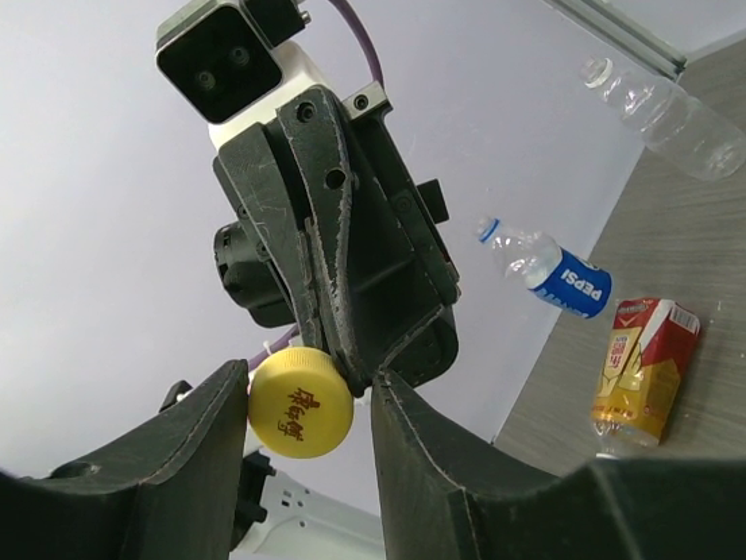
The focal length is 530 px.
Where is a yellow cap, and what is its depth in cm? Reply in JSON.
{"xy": [302, 409], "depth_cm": 13.9}
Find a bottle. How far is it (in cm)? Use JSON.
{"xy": [676, 126], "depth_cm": 56.5}
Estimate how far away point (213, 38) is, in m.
0.210
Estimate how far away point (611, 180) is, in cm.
82.4
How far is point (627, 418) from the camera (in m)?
0.496
